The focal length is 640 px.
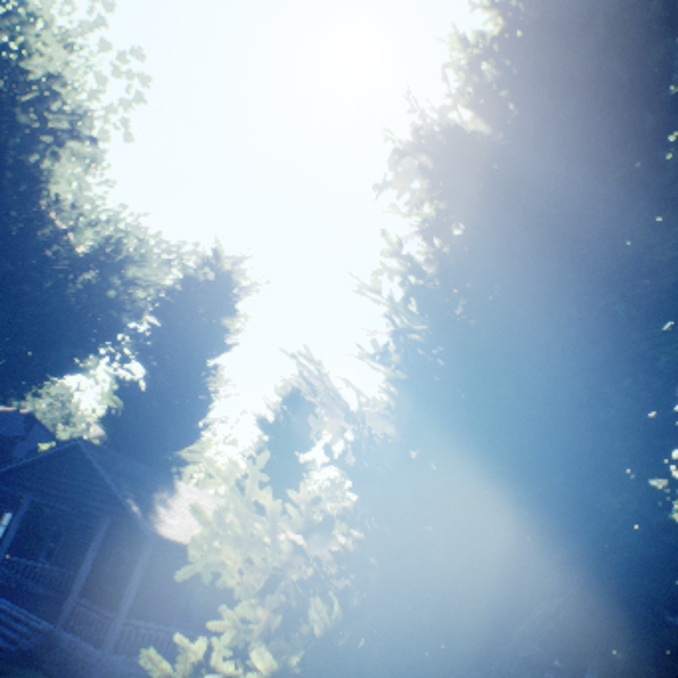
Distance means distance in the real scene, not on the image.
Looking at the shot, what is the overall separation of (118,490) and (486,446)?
16.1 meters

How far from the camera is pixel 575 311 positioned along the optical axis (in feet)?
21.8

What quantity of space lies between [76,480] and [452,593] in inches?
745

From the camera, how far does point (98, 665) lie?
17.8m

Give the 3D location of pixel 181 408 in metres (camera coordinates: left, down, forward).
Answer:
(8.27, 3.69, 33.92)

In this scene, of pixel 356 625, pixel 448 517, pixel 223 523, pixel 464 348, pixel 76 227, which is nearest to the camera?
pixel 356 625

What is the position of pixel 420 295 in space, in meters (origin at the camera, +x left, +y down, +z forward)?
(-1.00, -0.53, 7.68)

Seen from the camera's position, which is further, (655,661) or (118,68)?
(118,68)

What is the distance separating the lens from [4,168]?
2756cm

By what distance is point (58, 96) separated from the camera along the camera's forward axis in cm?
3148

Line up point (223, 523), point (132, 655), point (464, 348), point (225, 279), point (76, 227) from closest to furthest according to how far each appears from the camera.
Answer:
1. point (223, 523)
2. point (464, 348)
3. point (132, 655)
4. point (76, 227)
5. point (225, 279)

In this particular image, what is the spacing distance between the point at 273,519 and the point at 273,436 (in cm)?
3614

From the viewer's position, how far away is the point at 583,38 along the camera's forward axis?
26.4 feet

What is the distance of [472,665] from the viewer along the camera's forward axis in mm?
5330

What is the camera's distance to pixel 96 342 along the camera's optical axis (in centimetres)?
3446

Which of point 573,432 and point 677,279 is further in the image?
point 677,279

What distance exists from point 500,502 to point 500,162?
4343mm

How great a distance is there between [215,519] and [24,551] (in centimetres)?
2892

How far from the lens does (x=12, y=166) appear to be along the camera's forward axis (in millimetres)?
31031

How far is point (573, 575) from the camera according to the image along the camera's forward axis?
673 cm

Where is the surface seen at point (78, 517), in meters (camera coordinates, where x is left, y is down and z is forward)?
(11.96, 8.25, 29.67)

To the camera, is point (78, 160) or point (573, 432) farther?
point (78, 160)

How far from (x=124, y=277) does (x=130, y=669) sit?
18.1 metres
